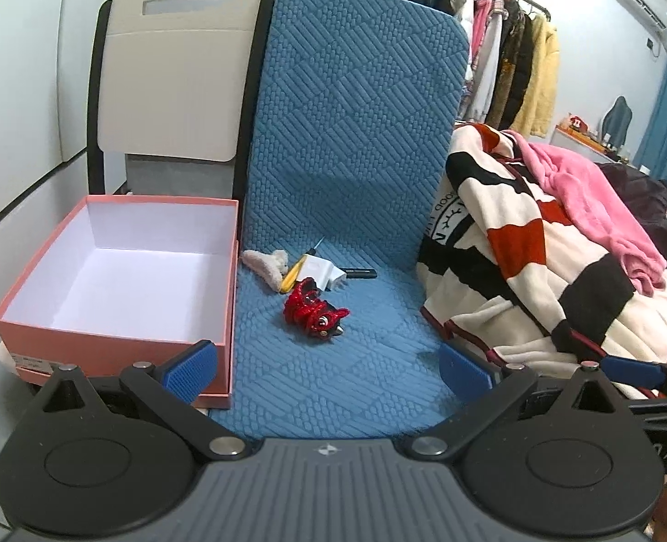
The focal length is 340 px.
how far between the pink box at pixel [115, 339] and the blue cushion at pixel [330, 380]
Report lengths in inches. roughly 11 in
how far between the surface at [510, 152] and the surface at [234, 156]
Report lengths in inches. roughly 28 in
how far between the surface at [224, 413] and the surface at [350, 457]
Report lengths in inches. roughly 15 in
how far between the surface at [214, 207] and the surface at [403, 367]
Report lengths in inches. roughly 16 in
The pink box at pixel [115, 339] closer than 16 in to the lens? (yes/no) yes
Report the depth value at the blue cushion at pixel [330, 380]. Report lengths in inches. The blue cushion at pixel [330, 380] sits about 18 in away.
